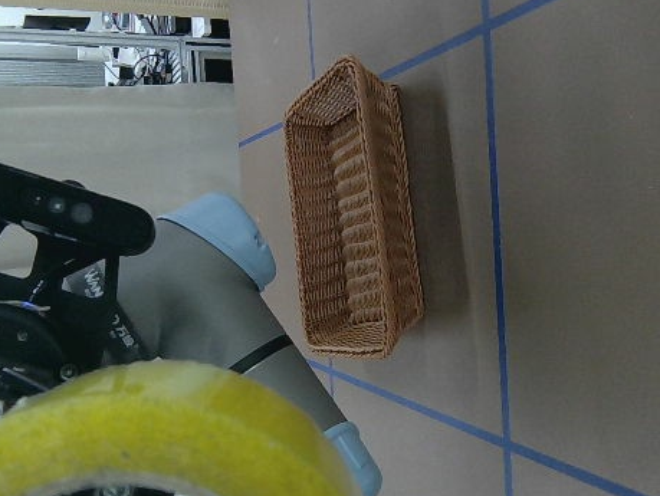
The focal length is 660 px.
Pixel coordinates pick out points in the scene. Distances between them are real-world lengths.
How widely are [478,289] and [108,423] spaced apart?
23.05 inches

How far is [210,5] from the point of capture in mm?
1839

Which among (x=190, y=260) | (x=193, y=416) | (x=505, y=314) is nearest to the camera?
(x=193, y=416)

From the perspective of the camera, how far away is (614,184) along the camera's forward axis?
0.508m

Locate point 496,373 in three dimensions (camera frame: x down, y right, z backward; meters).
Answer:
(0.120, 0.159, -0.644)

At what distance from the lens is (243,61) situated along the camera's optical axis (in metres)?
1.291

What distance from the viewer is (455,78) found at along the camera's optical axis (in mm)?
677

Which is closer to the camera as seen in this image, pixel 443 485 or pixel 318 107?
pixel 443 485

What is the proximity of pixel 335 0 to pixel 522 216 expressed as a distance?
1.533ft

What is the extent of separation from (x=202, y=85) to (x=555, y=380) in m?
1.570

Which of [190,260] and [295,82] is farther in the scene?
[295,82]

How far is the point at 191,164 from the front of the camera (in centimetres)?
187.7

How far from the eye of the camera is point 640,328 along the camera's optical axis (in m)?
0.494

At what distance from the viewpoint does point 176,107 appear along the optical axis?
1.875m

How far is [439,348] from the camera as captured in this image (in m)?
0.731

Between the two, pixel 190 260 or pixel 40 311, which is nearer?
pixel 40 311

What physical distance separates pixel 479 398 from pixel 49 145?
1.442 m

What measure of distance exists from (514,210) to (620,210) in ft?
0.382

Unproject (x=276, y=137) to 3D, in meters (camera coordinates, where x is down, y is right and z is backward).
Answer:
(-0.193, -0.093, -1.153)

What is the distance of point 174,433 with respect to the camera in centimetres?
10.8

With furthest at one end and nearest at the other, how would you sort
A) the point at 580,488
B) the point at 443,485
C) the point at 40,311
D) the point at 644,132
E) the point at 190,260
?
the point at 443,485
the point at 580,488
the point at 644,132
the point at 190,260
the point at 40,311

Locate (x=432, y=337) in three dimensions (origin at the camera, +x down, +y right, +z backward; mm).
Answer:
(99, 113, -745)

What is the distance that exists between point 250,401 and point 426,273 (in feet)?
2.076
